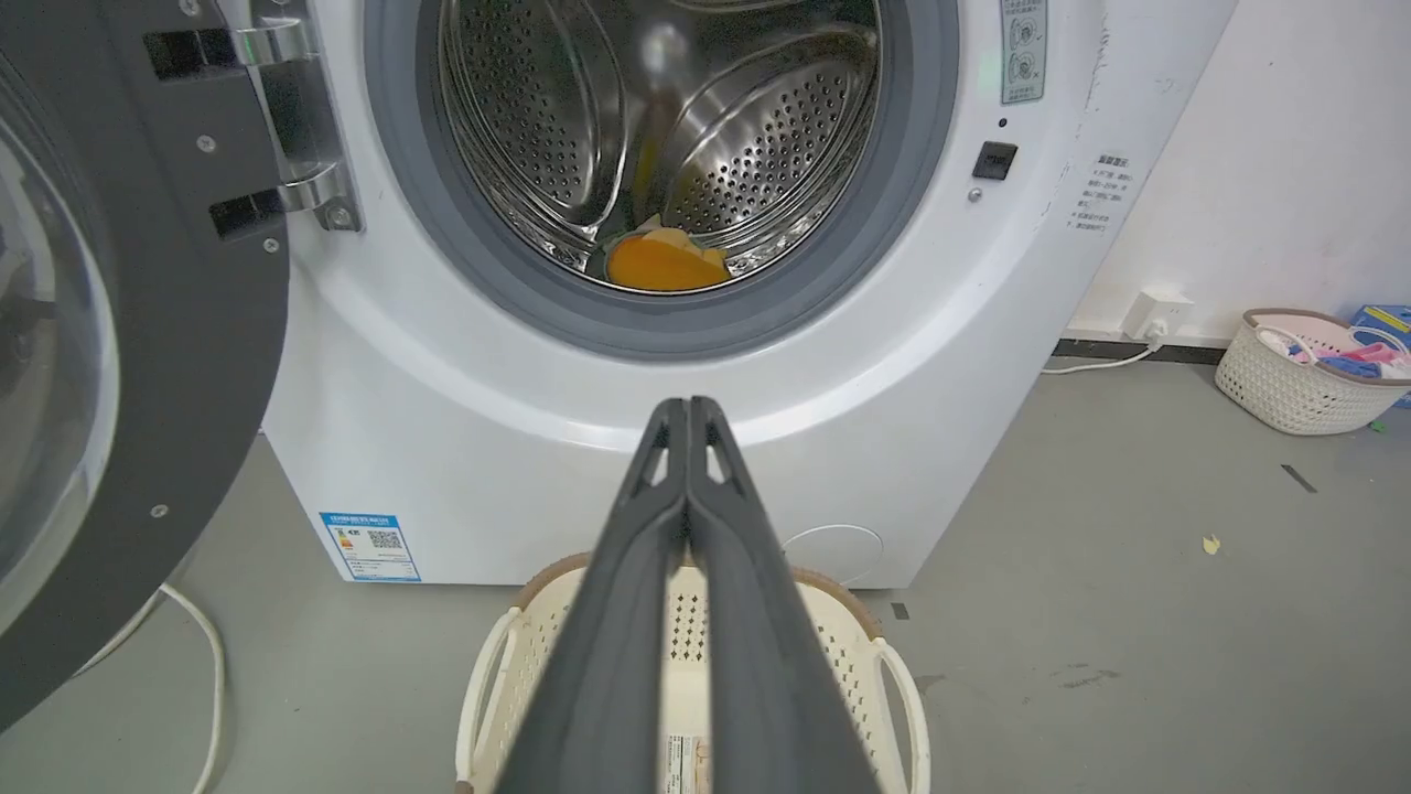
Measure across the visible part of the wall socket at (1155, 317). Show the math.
Actual span: about 10.8 cm
Endpoints: (1142, 340), (1173, 289)
Span in pixels = sqrt((1173 - 1142)^2 + (340 - 289)^2) = 60 px
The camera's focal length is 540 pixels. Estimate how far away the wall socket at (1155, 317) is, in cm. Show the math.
Distance = focal length * actual span / span in pixels = 540 * 10.8 / 60 = 97.2 cm
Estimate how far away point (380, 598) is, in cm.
56.3
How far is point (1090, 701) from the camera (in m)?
0.543
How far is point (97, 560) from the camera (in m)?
0.253
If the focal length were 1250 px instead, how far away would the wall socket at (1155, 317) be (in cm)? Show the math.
Distance = focal length * actual span / span in pixels = 1250 * 10.8 / 60 = 225.0 cm
